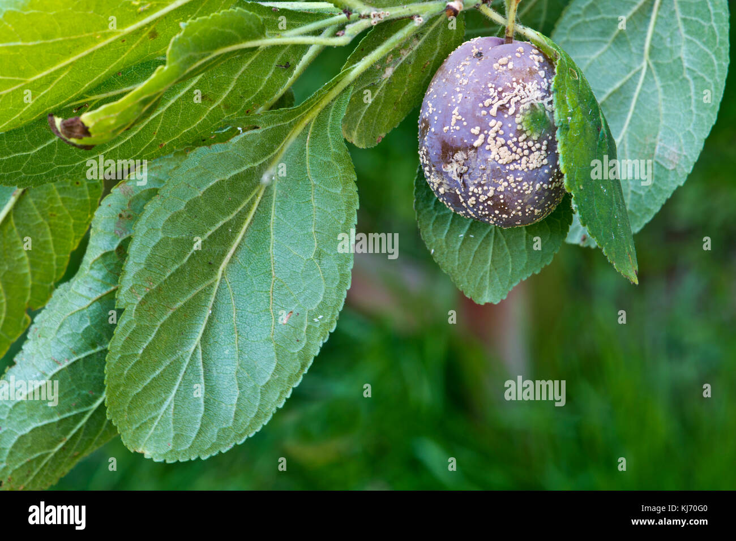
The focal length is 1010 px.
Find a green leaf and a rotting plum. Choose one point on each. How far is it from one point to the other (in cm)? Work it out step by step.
Green leaf: at (232, 286), depth ≈ 22.4 cm
Rotting plum: at (492, 134), depth ≈ 20.7 cm
Gap across the image ≈ 6.4 cm
Depth gap = 22.4 - 20.7 = 1.7 cm
Straight-line distance = √(gap across the image² + depth gap²) = √(6.4² + 1.7²) = 6.6 cm
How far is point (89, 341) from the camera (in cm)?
24.8
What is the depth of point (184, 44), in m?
0.185
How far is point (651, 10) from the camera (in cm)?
25.9
